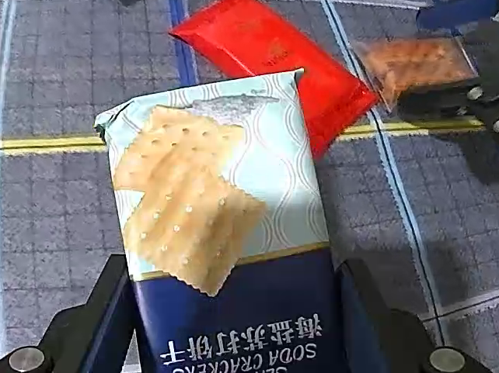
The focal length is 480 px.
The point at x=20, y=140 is 0 centimetres above the table.
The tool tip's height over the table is 8 centimetres.
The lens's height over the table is 21 centimetres.
